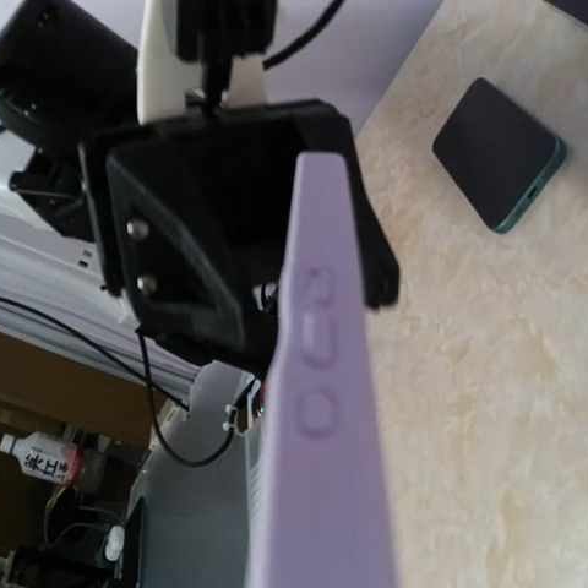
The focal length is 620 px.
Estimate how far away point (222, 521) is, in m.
0.596
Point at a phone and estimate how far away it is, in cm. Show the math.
Pixel: (500, 156)
Edges: (463, 193), (526, 113)
Span in the image = sqrt((526 - 463)**2 + (193 - 113)**2) = 102 px
True span ~ 6.9 cm
Depth = focal length * true span / span in the image = 620 * 6.9 / 102 = 41.9 cm
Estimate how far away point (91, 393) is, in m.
1.673
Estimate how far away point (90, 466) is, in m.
0.996
